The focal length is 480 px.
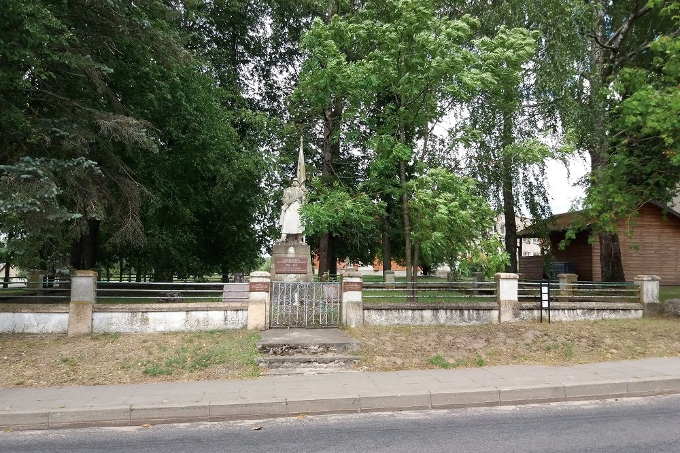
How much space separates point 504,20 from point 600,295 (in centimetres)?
917

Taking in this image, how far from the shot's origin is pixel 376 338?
9992 mm

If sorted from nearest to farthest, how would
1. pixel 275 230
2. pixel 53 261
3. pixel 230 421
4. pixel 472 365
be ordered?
pixel 230 421 < pixel 472 365 < pixel 53 261 < pixel 275 230

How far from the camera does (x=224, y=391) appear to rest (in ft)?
23.5

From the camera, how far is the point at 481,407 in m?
6.96

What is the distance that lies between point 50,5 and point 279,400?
934cm

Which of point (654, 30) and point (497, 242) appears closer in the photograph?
point (497, 242)

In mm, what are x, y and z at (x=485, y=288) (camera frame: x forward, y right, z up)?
(12609, 3853, -1660)

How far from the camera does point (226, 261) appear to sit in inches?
1043

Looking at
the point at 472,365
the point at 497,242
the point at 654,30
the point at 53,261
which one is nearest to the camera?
the point at 472,365

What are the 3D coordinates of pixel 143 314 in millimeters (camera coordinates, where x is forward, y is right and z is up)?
(10109, -4189, -1881)

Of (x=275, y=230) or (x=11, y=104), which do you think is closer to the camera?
(x=11, y=104)

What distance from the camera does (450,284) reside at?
12.7 meters

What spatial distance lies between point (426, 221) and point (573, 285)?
6.40m

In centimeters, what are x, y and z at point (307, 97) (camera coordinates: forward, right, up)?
(1450, -99, 394)

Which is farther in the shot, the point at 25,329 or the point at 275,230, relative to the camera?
the point at 275,230

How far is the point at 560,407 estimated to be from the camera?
696 centimetres

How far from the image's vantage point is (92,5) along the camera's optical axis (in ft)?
35.6

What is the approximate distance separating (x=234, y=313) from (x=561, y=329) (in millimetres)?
7683

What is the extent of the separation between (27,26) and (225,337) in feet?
22.4

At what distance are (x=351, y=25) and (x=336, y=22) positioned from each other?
1.42 ft

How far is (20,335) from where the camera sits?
379 inches

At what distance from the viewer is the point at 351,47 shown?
15.1 meters
